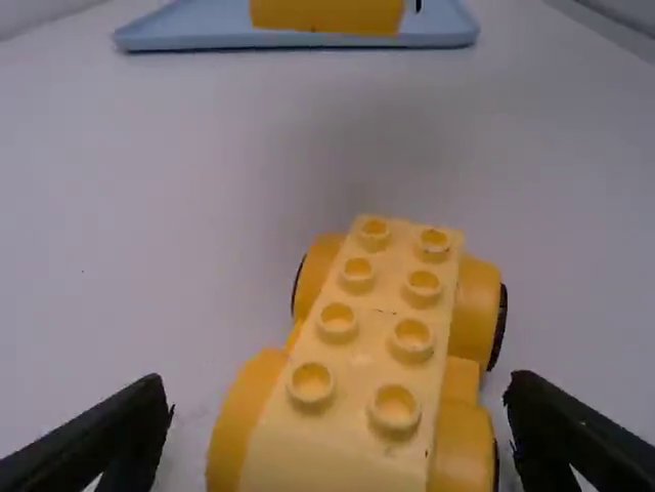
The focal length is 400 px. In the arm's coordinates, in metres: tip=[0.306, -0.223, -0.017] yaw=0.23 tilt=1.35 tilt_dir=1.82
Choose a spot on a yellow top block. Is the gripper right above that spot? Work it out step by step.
Yellow top block: pixel (346, 422)
Spot straight below the gripper: (338, 395)
Error right in the image ≈ 0.002 m
Error up in the image ≈ -0.016 m
Image right, in the arm's axes = (cos(yaw), sin(yaw)) = (cos(0.23), sin(0.23)) = (0.974, 0.228)
Image up, in the arm's axes = (-sin(yaw), cos(yaw)) = (-0.228, 0.974)
Move = error right * image right + error up * image up = 0.002 * (0.974, 0.228) + (-0.016) * (-0.228, 0.974) = (0.006, -0.015) m
Goal = tip + move = (0.306, -0.223) + (0.006, -0.015) = (0.312, -0.238) m
Length of the move = sqrt(0.006^2 + (-0.015)^2) = 0.016 m
Lined up (within 0.02 m)? 0.016 < 0.02, so yes
